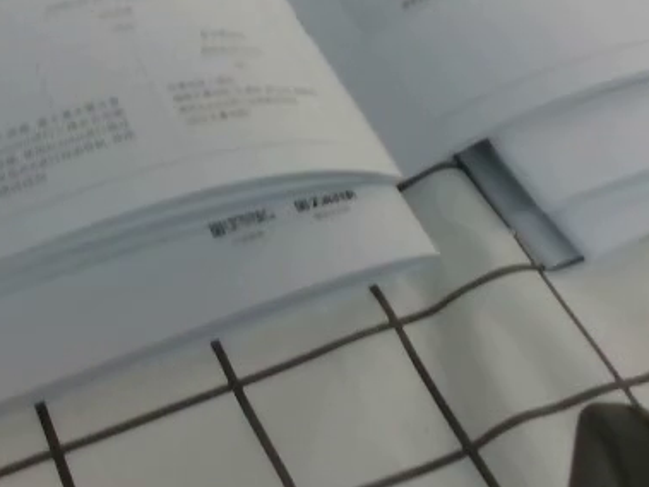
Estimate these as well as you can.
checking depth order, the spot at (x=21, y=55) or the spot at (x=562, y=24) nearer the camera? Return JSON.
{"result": "spot at (x=21, y=55)"}
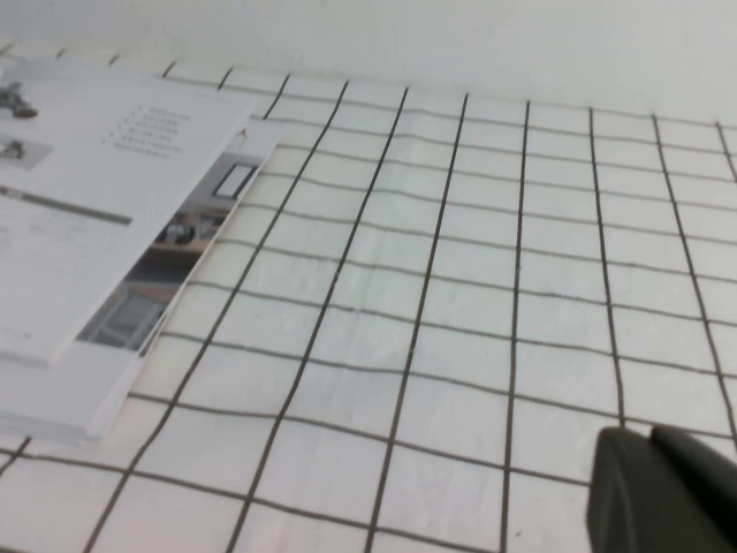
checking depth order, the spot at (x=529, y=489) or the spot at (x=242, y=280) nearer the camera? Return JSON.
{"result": "spot at (x=529, y=489)"}
